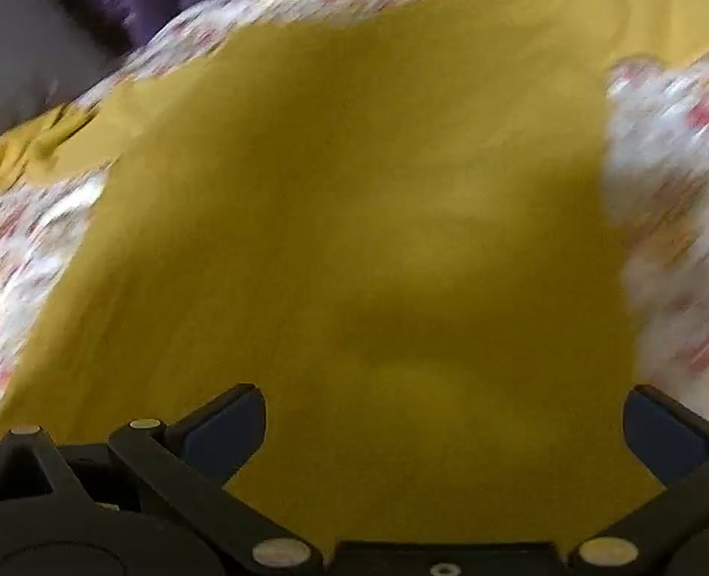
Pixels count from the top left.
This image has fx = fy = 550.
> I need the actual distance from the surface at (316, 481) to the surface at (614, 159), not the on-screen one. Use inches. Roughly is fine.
8 inches
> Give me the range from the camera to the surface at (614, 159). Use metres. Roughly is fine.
0.24 metres
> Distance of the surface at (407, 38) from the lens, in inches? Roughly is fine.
15 inches
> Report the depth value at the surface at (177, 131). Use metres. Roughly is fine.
0.42 metres
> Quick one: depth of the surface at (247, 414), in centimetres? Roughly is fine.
12 centimetres
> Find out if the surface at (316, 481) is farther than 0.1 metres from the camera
yes
